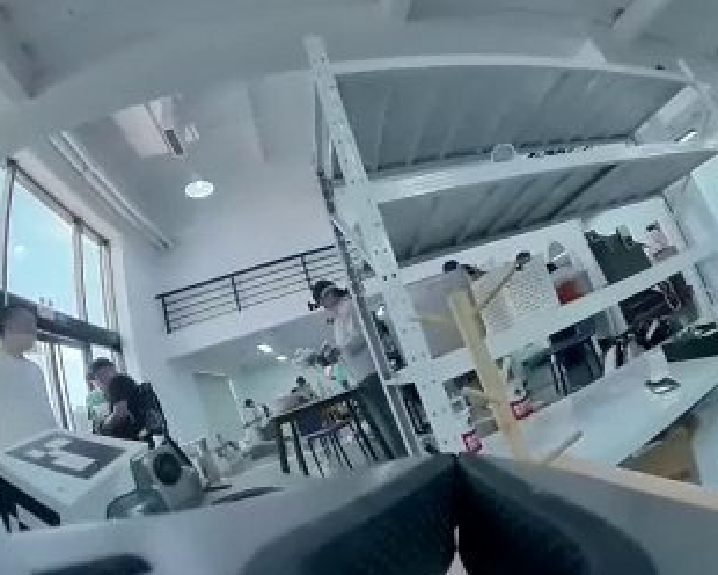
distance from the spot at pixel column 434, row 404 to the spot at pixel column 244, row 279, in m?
6.23 metres
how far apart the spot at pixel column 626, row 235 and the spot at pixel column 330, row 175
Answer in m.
1.16 metres
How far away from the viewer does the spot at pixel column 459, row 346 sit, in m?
1.04 metres
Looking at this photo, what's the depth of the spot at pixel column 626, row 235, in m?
0.93 metres
